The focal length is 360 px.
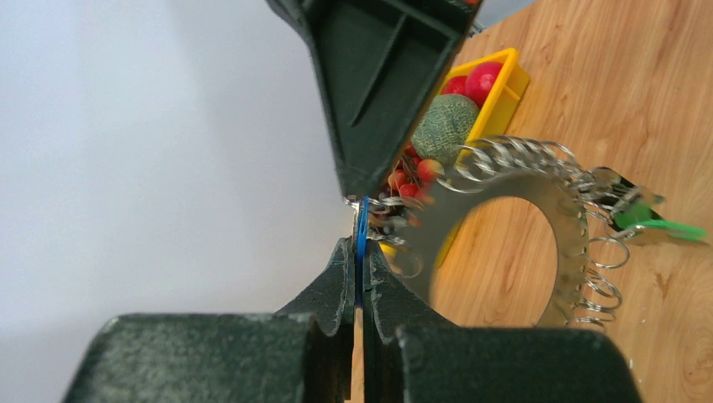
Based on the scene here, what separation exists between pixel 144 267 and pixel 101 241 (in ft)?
0.249

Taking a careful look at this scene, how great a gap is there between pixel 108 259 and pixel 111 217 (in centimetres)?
6.8

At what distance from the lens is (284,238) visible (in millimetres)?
702

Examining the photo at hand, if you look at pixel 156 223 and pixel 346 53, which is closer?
pixel 346 53

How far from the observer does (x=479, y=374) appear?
1.25 inches

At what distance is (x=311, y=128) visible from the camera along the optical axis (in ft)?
2.381

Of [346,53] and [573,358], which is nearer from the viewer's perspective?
[573,358]

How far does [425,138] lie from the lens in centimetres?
56.8

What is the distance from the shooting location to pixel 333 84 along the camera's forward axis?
0.155m

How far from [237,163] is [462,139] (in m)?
0.400

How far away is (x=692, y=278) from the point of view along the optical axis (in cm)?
29.5

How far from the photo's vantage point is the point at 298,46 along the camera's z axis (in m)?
0.715

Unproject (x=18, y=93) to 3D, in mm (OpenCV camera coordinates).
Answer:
(-514, -166, 537)

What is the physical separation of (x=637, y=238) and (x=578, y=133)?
0.559 feet

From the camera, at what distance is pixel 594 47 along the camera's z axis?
503mm

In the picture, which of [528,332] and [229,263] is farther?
[229,263]

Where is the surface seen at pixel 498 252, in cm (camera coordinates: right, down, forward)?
(17.8, 6.3, 47.9)

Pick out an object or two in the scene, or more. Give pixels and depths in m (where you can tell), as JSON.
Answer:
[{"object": "blue key", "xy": [361, 225], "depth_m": 0.131}, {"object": "keyring", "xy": [564, 243]}]
